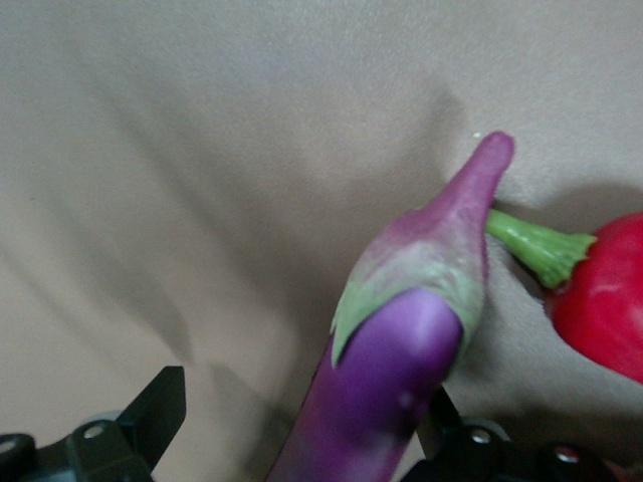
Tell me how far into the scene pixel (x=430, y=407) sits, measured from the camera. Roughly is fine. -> roughly 12 cm
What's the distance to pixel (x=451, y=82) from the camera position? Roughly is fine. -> roughly 11 cm
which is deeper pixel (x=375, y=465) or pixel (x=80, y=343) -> pixel (x=80, y=343)
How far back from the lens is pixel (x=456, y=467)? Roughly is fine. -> roughly 9 cm
